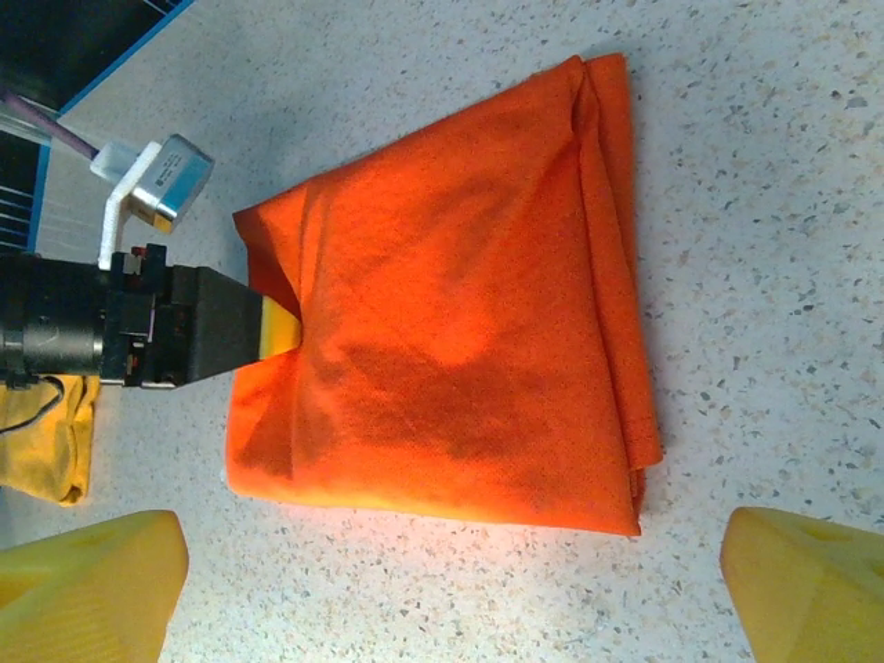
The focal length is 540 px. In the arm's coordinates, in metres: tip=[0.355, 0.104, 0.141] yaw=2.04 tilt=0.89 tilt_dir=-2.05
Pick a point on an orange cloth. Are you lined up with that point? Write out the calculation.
Orange cloth: at (464, 380)
Going straight down, the gripper lands at: (661, 496)
Gap right in the picture ≈ -0.071 m
Gap up in the picture ≈ 0.047 m
Picture right, in the arm's axes = (cos(yaw), sin(yaw)) = (cos(2.04), sin(2.04)) = (-0.452, 0.892)
Picture up, in the arm's axes = (-sin(yaw), cos(yaw)) = (-0.892, -0.452)
Move = gap right × picture right + gap up × picture up = -0.071 × (-0.452, 0.892) + 0.047 × (-0.892, -0.452) = (-0.010, -0.085) m
Target = tip + move = (0.355, 0.104) + (-0.010, -0.085) = (0.345, 0.019) m
Length of the move = √((-0.010)² + (-0.085)²) = 0.086 m
Lined up (within 0.02 m)? 0.086 ≥ 0.02, so no
